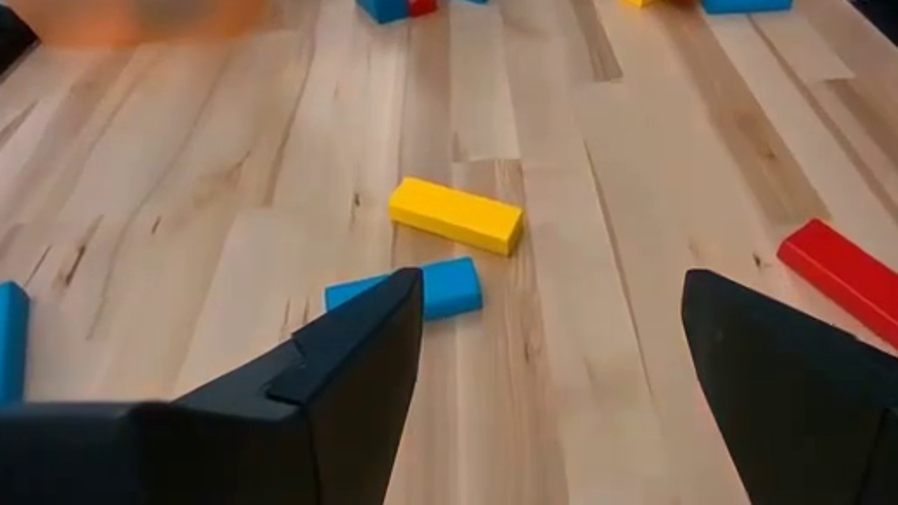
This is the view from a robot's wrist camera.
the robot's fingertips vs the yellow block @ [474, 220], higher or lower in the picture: lower
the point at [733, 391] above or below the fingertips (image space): below
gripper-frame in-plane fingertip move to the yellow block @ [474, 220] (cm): left by 2.7 / down by 6.0
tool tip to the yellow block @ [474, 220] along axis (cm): 18.9
